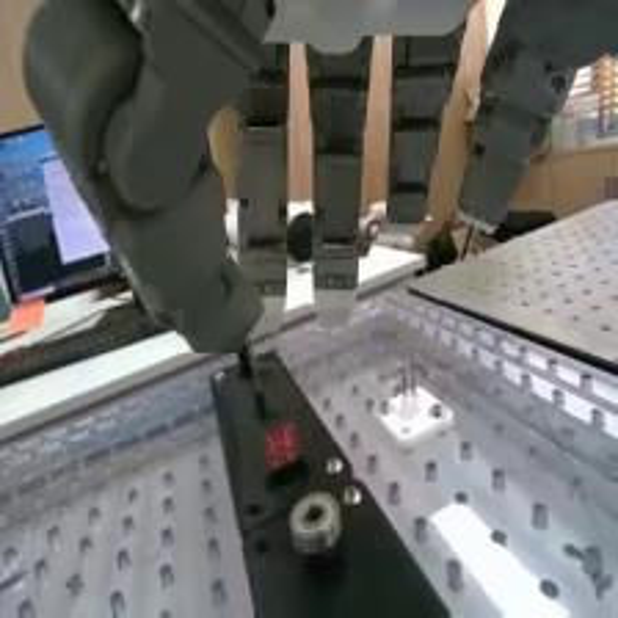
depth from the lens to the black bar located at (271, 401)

306 millimetres

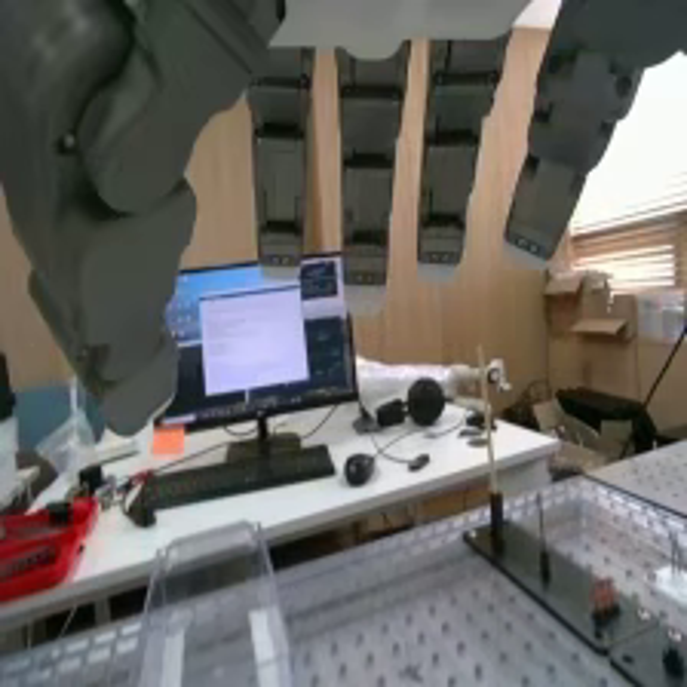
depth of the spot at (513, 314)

3264 millimetres

